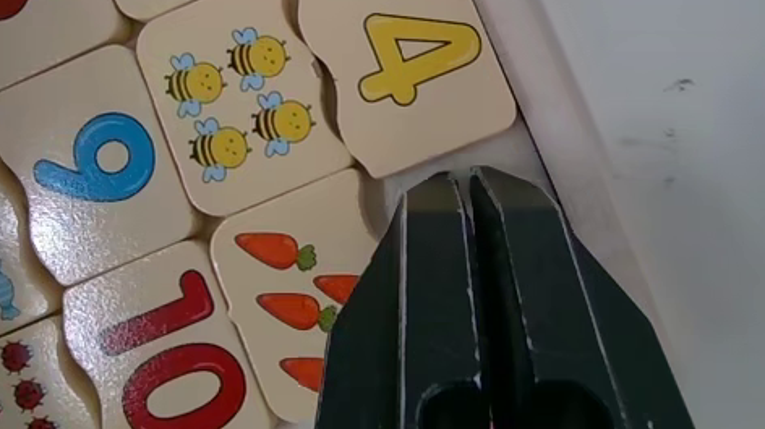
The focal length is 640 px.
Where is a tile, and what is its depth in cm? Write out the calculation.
Location: (389, 16)
Opposite edges: (336, 81), (482, 22)
Size in pixels = √((482 − 336)² + (81 − 22)²) = 157 px
Actual size ≈ 2.6 cm
Depth = focal length × actual size ÷ size in pixels = 640 × 2.6 ÷ 157 = 10.6 cm
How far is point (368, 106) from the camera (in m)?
0.107
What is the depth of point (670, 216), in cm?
10.5
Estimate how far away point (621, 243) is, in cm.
10.5
